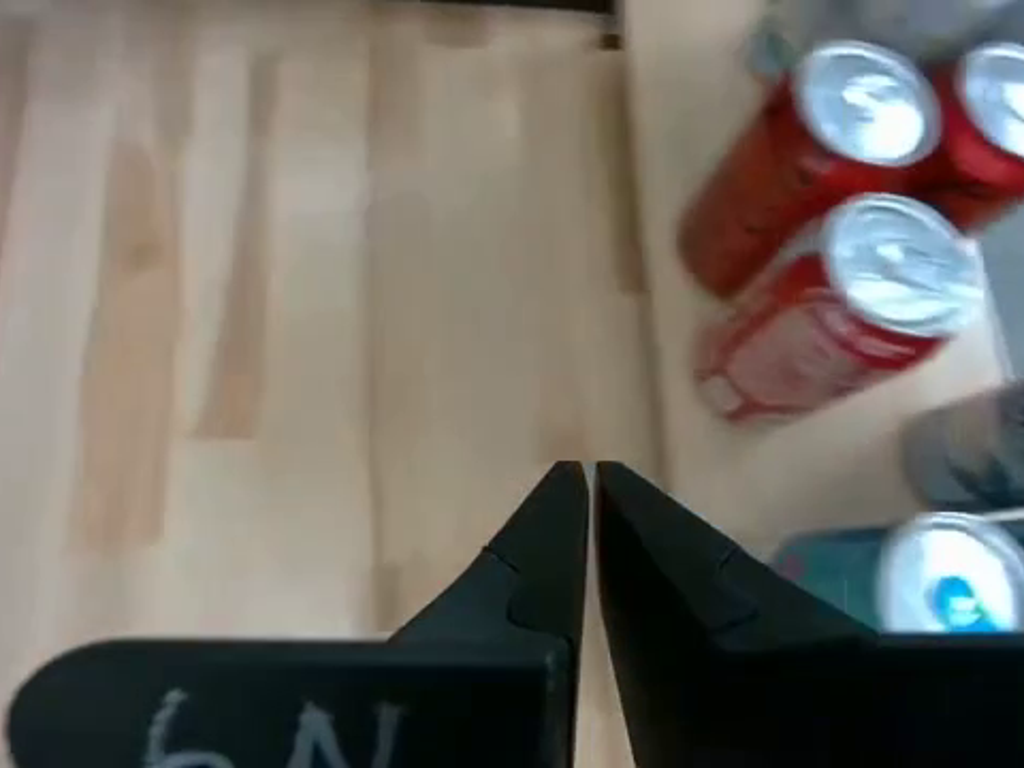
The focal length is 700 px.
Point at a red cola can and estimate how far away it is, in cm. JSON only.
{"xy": [835, 139], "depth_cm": 24.9}
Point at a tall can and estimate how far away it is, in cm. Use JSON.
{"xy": [1012, 94], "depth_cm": 26.9}
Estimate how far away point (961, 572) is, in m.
0.199
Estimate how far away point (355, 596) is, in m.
0.337
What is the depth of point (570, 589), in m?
0.067
